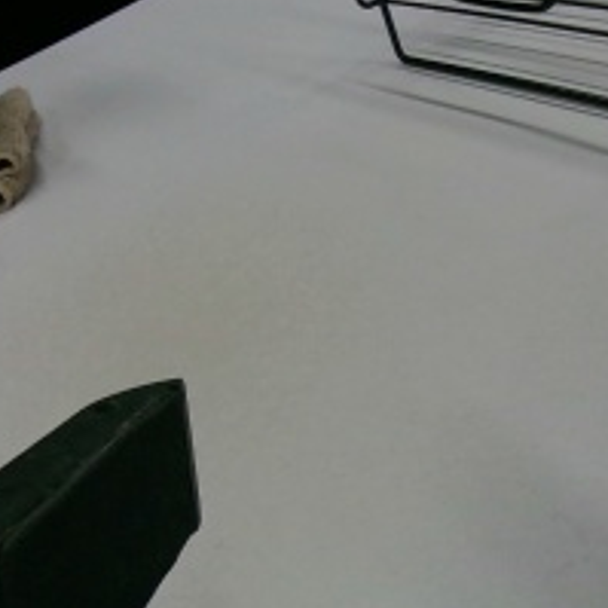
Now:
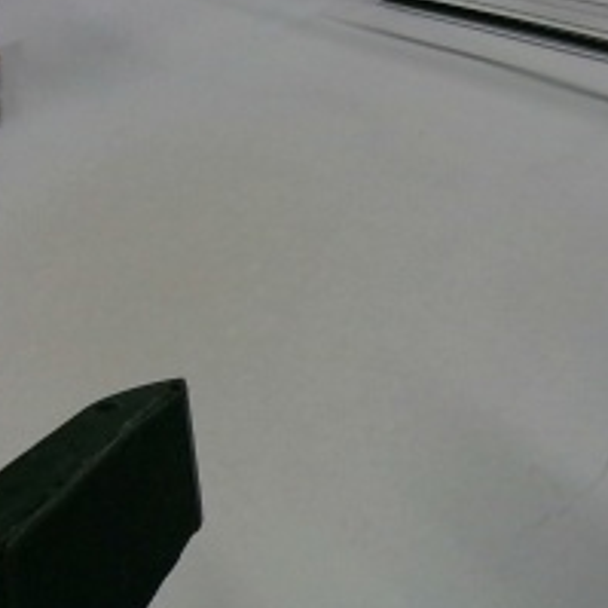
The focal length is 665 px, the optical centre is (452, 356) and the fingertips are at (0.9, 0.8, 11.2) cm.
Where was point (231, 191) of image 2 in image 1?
[260, 248]
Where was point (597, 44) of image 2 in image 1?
out of view
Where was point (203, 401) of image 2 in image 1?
[236, 450]
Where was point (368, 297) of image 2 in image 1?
[393, 349]
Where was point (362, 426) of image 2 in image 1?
[389, 474]
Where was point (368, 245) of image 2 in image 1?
[393, 299]
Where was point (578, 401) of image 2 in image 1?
[599, 449]
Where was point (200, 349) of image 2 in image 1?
[232, 400]
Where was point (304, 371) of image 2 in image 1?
[332, 421]
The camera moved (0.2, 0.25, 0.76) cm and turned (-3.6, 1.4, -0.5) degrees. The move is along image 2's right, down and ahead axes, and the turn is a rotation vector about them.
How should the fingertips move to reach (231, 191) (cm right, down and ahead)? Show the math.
Match in image 1: (260, 248)
Lens distortion: small
Without the rotation = (260, 248) rotated by (3.6, -1.4, 0.5) degrees = (241, 202)
Disparity in y = 202 − 191 = 11 px
Pixels from centre = 202 − 356 = -154 px
Depth = (focal length × move down − pixels from centre × move ahead) ÷ disparity = (665 × 0.25 − (-154) × 0.76) ÷ 11 = (166.25 − (-117.04)) ÷ 11 = 283.29 ÷ 11 = 25.8 cm
Right of the camera = (x − centre x) × depth ÷ focal length = (231 − 452) × 25.8 ÷ 665 = -8.6 cm
Down from the camera = (y − centre y) × depth ÷ focal length = (191 − 356) × 25.8 ÷ 665 = -6.4 cm
From the fingertips = (right, down, depth) − fingertips = (-8.6, -6.4, 25.8) − (0.9, 0.8, 11.2) = (-9.5, -7.2, 14.6) cm
Between the fingers? no
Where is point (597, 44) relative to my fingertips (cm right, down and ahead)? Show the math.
Match in image 1: out of view, so can't triangulate
Depth ≈ 26.6 cm
Right of the camera = (x − centre x) × depth ÷ focal length = (597 − 452) × 26.6 ÷ 665 = 5.8 cm
Down from the camera = (y − centre y) × depth ÷ focal length = (44 − 356) × 26.6 ÷ 665 = -12.5 cm
From the fingertips = (right, down, depth) − fingertips = (5.8, -12.5, 26.6) − (0.9, 0.8, 11.2) = (4.9, -13.3, 15.4) cm
Between the fingers? no
